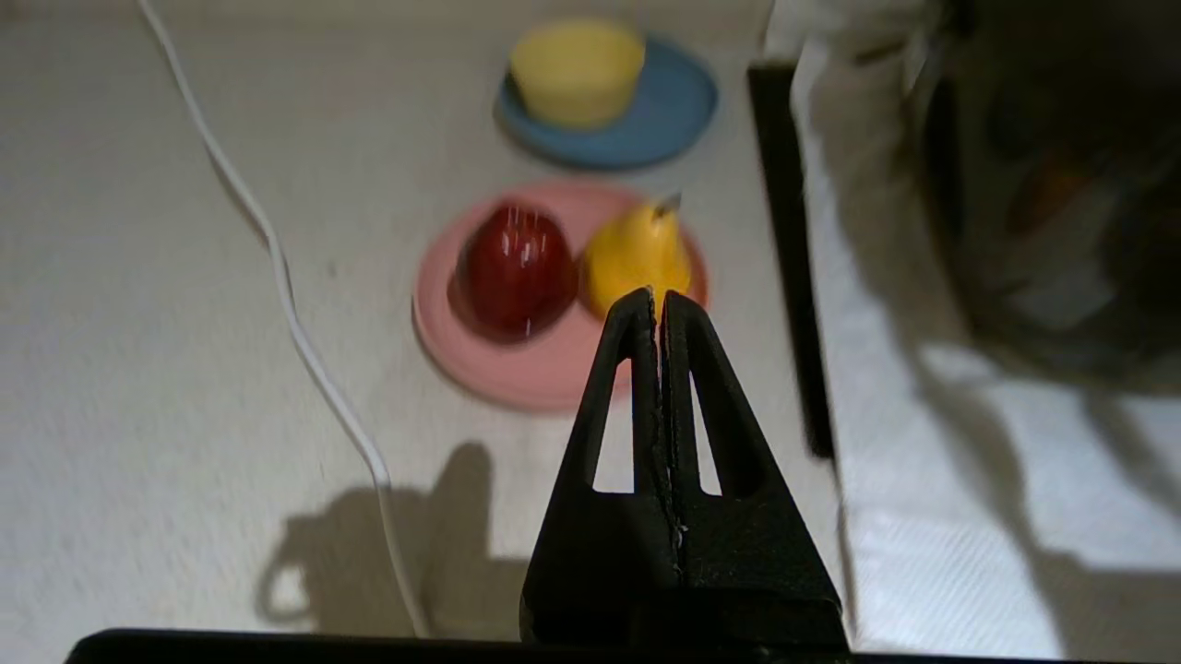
Vertical direction in the photo, the white cloth located at 1010,473 to the apple: up.
Horizontal move in the image needed to bring the white cloth located at 1010,473 to the apple: left.
Looking at the image, the apple is positioned relative to the pink plate located at 527,374 in this vertical direction: up.
To place the pink plate located at 527,374 at the white cloth located at 1010,473, the robot would have to move it horizontally to the right in the image.
